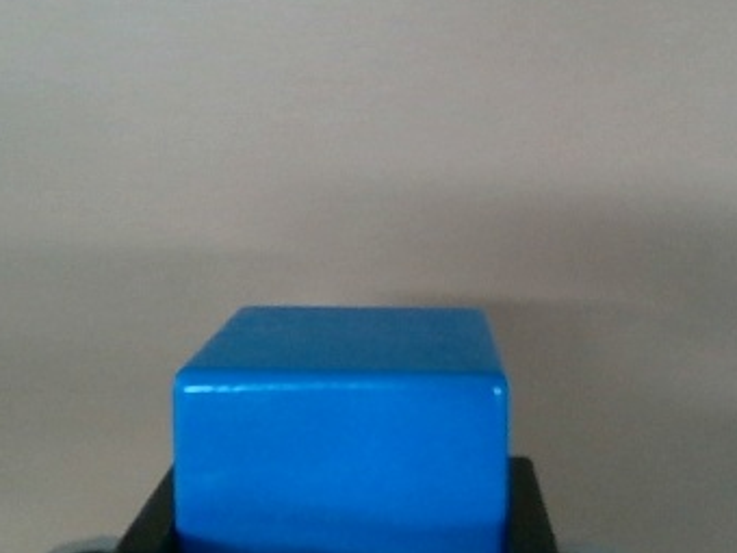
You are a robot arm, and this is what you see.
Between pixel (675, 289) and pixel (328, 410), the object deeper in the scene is pixel (675, 289).
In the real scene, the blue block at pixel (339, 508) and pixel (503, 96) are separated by 14.7 cm, point to point.
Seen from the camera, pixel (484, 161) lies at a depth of 24.6 cm.
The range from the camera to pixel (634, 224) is 24.5 cm.
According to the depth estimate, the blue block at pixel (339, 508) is 13.1 cm from the camera.
